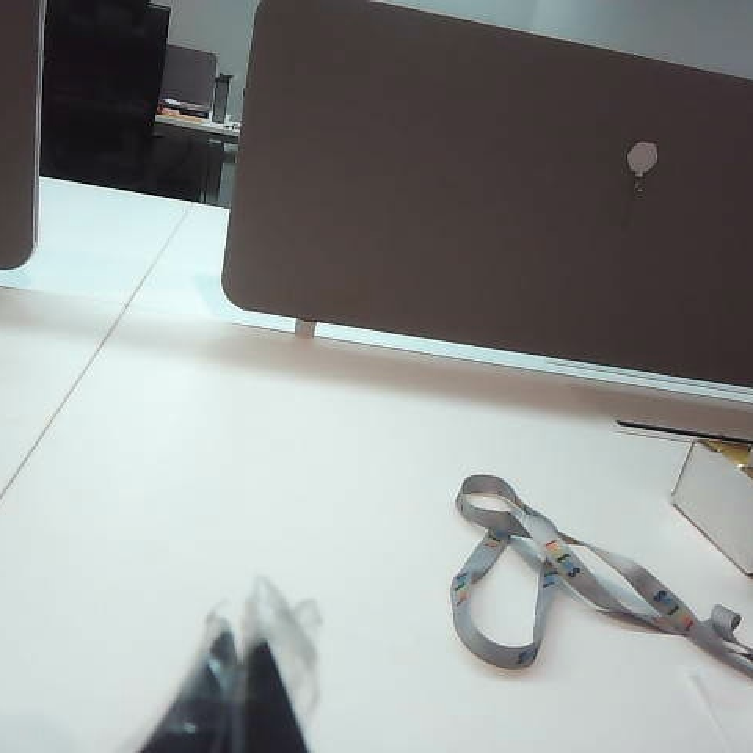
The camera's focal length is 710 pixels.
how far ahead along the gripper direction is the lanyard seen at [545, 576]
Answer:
10.5 in
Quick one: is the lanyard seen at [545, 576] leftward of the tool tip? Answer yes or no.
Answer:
no
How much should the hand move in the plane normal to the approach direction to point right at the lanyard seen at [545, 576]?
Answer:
right by 6.1 in, down by 9.7 in
